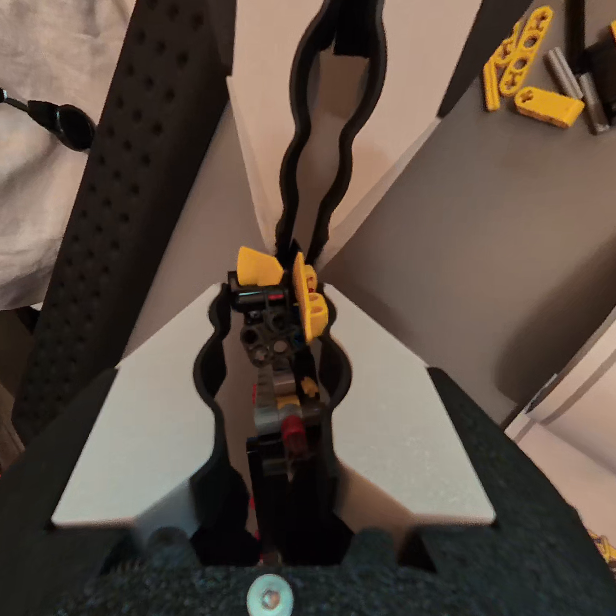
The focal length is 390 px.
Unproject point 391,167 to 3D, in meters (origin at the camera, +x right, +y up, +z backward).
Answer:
(0.025, 0.044, -0.130)

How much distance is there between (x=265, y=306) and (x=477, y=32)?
93mm

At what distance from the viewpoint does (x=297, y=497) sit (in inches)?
4.45

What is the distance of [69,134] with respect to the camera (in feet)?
0.93

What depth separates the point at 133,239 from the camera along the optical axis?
0.27m

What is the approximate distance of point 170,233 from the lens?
27.6cm

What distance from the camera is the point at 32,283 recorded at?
333 millimetres

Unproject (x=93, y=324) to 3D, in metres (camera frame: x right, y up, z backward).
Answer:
(-0.169, -0.014, -0.294)

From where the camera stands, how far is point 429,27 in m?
0.11

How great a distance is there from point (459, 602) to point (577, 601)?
1.8cm

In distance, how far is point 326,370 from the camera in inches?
4.27

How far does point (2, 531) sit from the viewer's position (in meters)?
0.06

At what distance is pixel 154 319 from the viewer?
289 mm

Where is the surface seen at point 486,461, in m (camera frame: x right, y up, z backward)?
(0.032, -0.028, -0.073)
